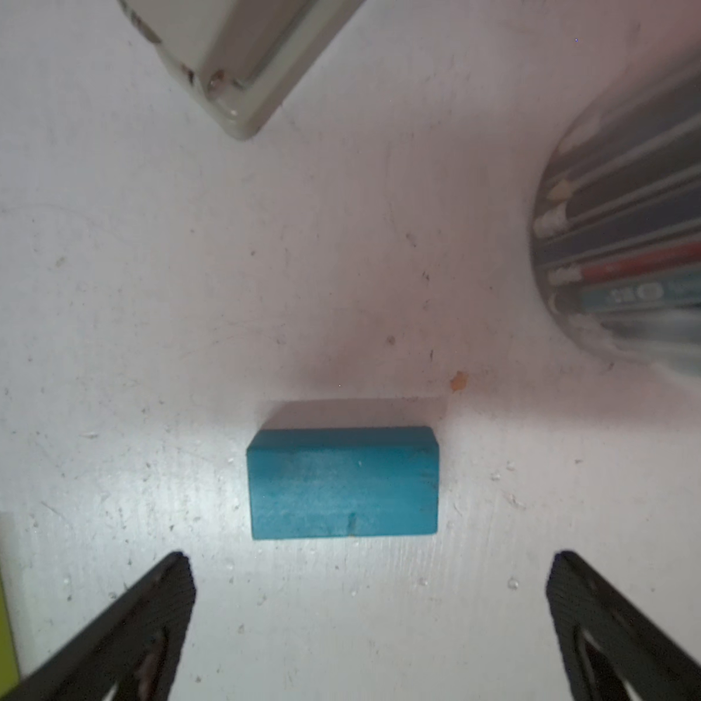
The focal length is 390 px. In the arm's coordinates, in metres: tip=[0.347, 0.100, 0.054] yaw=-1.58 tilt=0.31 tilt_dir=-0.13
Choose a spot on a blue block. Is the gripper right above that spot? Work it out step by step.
Blue block: pixel (343, 482)
Where the gripper would land: (377, 505)
Gap right in the picture ≈ -0.010 m
Gap up in the picture ≈ 0.008 m
Picture right, in the arm's axes = (cos(yaw), sin(yaw)) = (cos(-1.58), sin(-1.58)) = (-0.009, -1.000)
Picture up, in the arm's axes = (-sin(yaw), cos(yaw)) = (1.000, -0.009)
Move = gap right * picture right + gap up * picture up = -0.010 * (-0.009, -1.000) + 0.008 * (1.000, -0.009) = (0.008, 0.010) m
Target = tip + move = (0.347, 0.100) + (0.008, 0.010) = (0.355, 0.110) m
Length of the move = sqrt(0.008^2 + 0.010^2) = 0.013 m
Lined up (within 0.02 m)? 0.013 < 0.02, so yes
